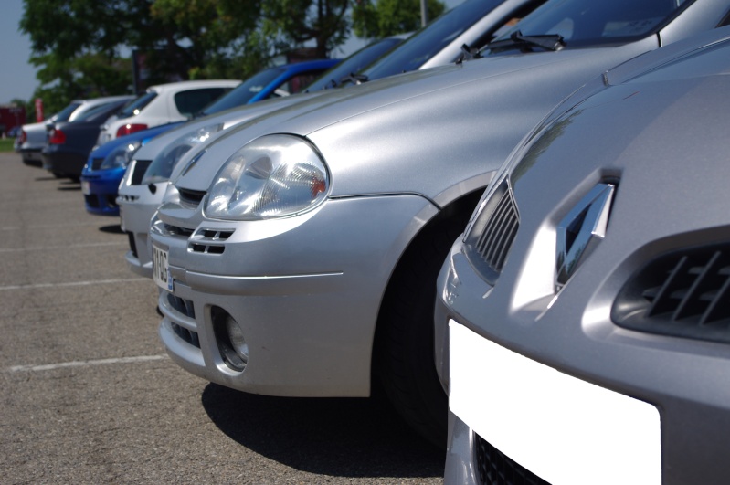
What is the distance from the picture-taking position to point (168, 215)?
3146mm

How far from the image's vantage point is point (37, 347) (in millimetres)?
4422

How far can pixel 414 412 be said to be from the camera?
2.63 meters

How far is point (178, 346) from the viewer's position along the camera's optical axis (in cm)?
295

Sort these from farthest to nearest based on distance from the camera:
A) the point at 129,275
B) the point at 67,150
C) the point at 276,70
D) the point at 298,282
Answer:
the point at 67,150 > the point at 276,70 > the point at 129,275 > the point at 298,282

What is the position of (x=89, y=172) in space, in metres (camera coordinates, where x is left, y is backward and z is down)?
(2.62, -8.61, -0.67)

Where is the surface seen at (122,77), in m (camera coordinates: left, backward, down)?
(15.54, -58.19, -10.61)

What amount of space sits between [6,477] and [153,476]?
0.47 m

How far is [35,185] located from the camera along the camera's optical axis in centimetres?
1703

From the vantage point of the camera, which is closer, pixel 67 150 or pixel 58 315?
pixel 58 315

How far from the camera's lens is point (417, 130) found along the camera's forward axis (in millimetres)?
2576

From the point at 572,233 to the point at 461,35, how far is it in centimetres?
329

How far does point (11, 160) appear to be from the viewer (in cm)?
3045

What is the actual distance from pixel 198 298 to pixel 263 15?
57.6ft

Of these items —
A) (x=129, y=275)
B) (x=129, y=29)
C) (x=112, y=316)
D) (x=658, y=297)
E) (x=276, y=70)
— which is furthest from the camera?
(x=129, y=29)

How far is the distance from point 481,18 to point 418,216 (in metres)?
2.34

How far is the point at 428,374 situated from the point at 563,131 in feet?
3.74

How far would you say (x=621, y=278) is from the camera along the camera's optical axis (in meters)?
1.23

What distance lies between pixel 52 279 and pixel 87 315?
4.83 feet

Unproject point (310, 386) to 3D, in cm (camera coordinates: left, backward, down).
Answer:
(16, -258, 41)

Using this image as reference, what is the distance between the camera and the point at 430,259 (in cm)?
257

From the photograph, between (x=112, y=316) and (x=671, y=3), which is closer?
(x=671, y=3)

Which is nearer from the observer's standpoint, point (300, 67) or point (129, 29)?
point (300, 67)
